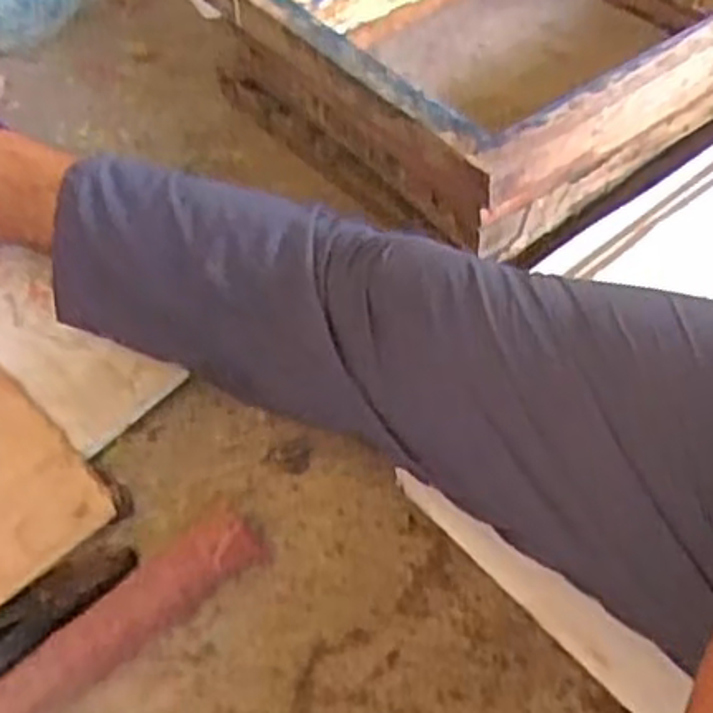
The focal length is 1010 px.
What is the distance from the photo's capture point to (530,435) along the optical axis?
22.87 inches

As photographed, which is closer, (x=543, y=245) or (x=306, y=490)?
(x=306, y=490)

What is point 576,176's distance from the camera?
78.8cm

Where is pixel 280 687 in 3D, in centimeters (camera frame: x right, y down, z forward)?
(-4.6, 20.9, 66.0)

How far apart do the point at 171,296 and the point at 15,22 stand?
1.459 feet

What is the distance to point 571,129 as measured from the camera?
2.389ft

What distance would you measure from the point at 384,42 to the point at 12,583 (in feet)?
2.024

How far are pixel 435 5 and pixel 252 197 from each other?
425 mm

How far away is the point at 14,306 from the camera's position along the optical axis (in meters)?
0.838

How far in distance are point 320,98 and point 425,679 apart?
0.476m

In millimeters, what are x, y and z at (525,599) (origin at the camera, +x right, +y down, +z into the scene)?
(105, 151, 625)

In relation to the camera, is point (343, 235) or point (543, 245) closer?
point (343, 235)

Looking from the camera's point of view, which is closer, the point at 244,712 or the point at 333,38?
the point at 244,712

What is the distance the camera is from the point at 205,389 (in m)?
0.773

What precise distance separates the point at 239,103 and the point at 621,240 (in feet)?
1.323

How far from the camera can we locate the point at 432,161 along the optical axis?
2.483 feet

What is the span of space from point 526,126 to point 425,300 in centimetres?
18.8

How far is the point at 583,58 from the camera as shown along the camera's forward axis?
1016 millimetres

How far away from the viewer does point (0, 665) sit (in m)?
0.635

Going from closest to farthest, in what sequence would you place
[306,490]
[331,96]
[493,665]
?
[493,665], [306,490], [331,96]

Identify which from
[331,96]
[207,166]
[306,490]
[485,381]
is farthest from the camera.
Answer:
[207,166]

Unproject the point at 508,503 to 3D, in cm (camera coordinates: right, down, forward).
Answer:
(8.7, 8.4, 57.4)

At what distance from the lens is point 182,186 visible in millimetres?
733
